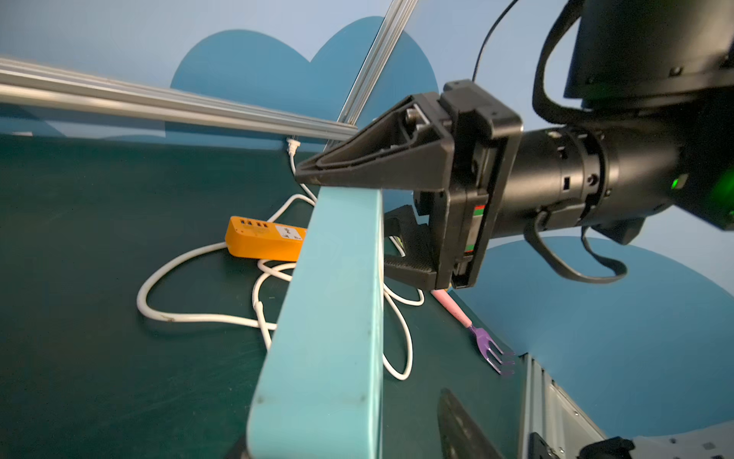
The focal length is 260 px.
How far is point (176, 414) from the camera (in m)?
0.214
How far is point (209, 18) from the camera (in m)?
0.356
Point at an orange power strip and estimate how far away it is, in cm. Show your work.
Position in the image: (256, 238)
Endpoints: (261, 258), (267, 222)
Apparent size = sqrt((267 - 261)^2 + (258 - 222)^2) = 36 px
Real size ≈ 4.7 cm
Distance = focal length * real size / apparent size = 260 * 4.7 / 36 = 33.9 cm
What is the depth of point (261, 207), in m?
0.415
